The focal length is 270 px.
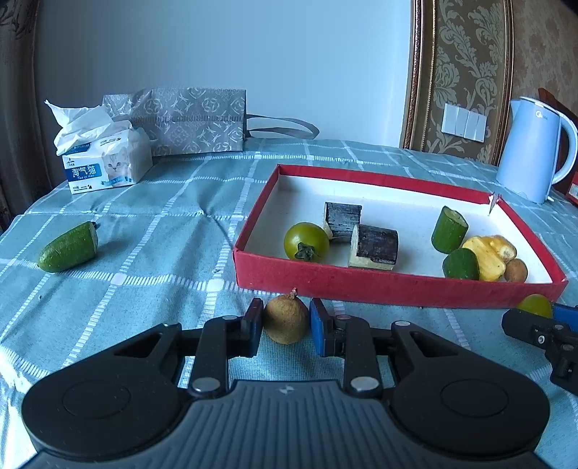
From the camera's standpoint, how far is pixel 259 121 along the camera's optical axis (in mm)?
556

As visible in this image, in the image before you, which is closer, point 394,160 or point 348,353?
point 348,353

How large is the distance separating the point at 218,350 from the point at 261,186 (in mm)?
295

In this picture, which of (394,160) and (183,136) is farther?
(394,160)

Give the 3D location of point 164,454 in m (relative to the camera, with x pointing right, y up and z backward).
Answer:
(-0.024, -0.042, -0.036)

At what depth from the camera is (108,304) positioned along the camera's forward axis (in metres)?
0.17

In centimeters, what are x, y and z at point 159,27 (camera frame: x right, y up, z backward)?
(-36.2, 61.2, -52.9)

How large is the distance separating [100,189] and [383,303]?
0.41 metres

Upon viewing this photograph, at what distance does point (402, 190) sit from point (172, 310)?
0.29 meters

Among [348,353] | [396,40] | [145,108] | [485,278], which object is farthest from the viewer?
[396,40]

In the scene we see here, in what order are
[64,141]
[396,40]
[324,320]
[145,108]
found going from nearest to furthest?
[324,320]
[64,141]
[145,108]
[396,40]

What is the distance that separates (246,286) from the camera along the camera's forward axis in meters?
0.19

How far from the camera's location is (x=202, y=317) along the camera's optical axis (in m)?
0.17

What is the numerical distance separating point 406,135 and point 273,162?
0.44 meters

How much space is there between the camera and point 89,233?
0.647 feet

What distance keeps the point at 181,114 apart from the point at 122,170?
0.536ft

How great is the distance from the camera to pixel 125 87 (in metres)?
0.62

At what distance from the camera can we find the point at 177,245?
23.3 centimetres

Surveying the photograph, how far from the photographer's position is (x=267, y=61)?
609 millimetres

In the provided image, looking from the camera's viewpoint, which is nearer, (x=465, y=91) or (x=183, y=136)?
(x=183, y=136)

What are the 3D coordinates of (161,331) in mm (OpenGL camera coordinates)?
(-43, -31, -83)

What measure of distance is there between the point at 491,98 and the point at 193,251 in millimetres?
921

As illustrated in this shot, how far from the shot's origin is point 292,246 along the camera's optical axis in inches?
7.91
